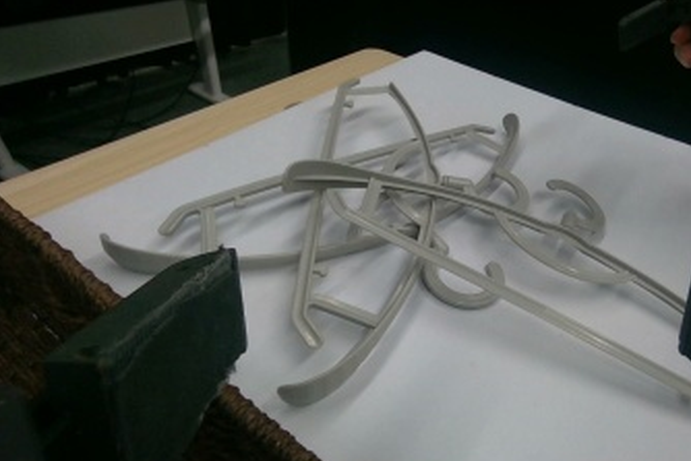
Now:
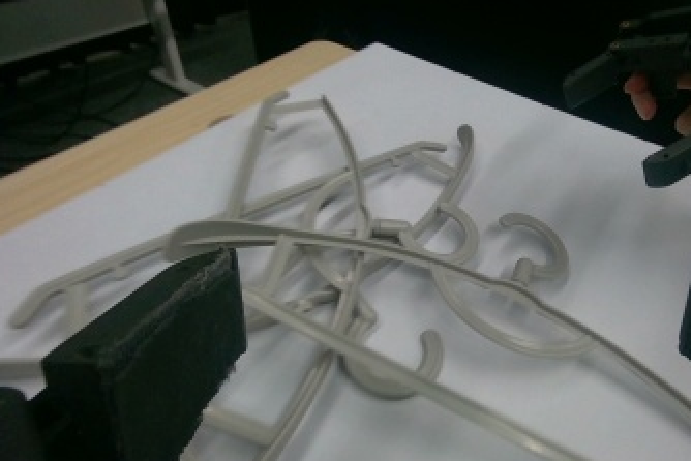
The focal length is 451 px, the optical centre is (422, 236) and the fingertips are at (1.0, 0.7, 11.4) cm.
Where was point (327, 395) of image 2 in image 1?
[413, 303]
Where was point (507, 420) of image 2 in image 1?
[569, 320]
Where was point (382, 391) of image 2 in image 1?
[457, 303]
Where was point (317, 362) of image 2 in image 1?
[403, 280]
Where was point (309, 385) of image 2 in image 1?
[400, 292]
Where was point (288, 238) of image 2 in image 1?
[378, 182]
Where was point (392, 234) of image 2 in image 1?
[458, 188]
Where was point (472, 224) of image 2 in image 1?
[523, 186]
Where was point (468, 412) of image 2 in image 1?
[535, 309]
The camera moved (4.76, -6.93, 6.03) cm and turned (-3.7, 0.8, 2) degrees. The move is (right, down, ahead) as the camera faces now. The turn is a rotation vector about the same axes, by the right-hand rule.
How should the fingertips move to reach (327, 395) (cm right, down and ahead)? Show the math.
In image 1: (413, 303)
Lens distortion: small
With the camera's turn undone = (413, 303) rotated by (3.7, -0.8, -2) degrees = (409, 274)
Parallax in y = 274 - 395 = -121 px
Pixels from centre = 274 - 236 = 38 px
Depth = (focal length · move down - pixels from centre · move ahead) / parallax = (451 · (-6.93) - 38 · 6.03) / (-121) = (-3125.43 - 229.14) / (-121) = -3354.57 / (-121) = 27.7 cm
Right of the camera = (x - centre x) · depth / focal length = (327 - 422) · 27.7 / 451 = -5.8 cm
Down from the camera = (y - centre y) · depth / focal length = (395 - 236) · 27.7 / 451 = 9.8 cm
From the fingertips = (right, down, depth) - fingertips = (-5.8, 9.8, 27.7) - (1.0, 0.7, 11.4) = (-6.8, 9.1, 16.3) cm
Between the fingers? no
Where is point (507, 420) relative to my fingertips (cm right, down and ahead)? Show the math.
In image 1: (569, 320)
Lens distortion: small
With the camera's turn undone = (569, 320) rotated by (3.7, -0.8, -2) degrees = (563, 285)
Parallax in y = 285 - 420 = -135 px
Pixels from centre = 285 - 236 = 49 px
Depth = (focal length · move down - pixels from centre · move ahead) / parallax = (451 · (-6.93) - 49 · 6.03) / (-135) = (-3125.43 - 295.47) / (-135) = -3420.9 / (-135) = 25.3 cm
Right of the camera = (x - centre x) · depth / focal length = (507 - 422) · 25.3 / 451 = 4.8 cm
Down from the camera = (y - centre y) · depth / focal length = (420 - 236) · 25.3 / 451 = 10.3 cm
From the fingertips = (right, down, depth) - fingertips = (4.8, 10.3, 25.3) - (1.0, 0.7, 11.4) = (3.8, 9.6, 13.9) cm
Between the fingers? no
